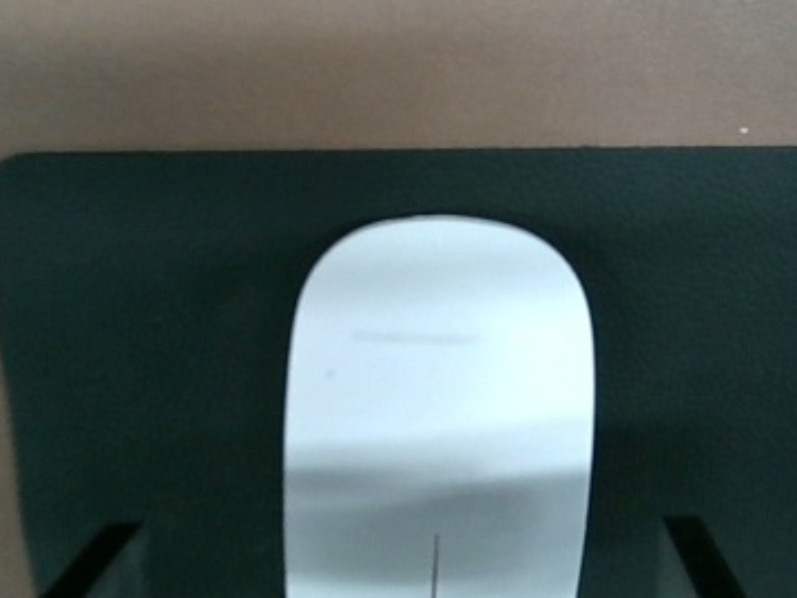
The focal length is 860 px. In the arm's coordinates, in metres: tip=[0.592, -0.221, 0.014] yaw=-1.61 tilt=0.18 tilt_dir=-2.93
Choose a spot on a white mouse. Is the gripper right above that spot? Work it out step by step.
White mouse: at (441, 490)
Where the gripper would land: (409, 525)
Error right in the picture: about 0.007 m
Error up in the picture: about 0.007 m
Picture right, in the arm's axes = (cos(yaw), sin(yaw)) = (cos(-1.61), sin(-1.61)) = (-0.039, -0.999)
Picture up, in the arm's axes = (-sin(yaw), cos(yaw)) = (0.999, -0.039)
Move = error right * picture right + error up * picture up = 0.007 * (-0.039, -0.999) + 0.007 * (0.999, -0.039) = (0.007, -0.007) m
Goal = tip + move = (0.592, -0.221) + (0.007, -0.007) = (0.599, -0.228) m
Distance to move = sqrt(0.007^2 + (-0.007)^2) = 0.010 m
Lined up (within 0.02 m)? 0.010 < 0.02, so yes
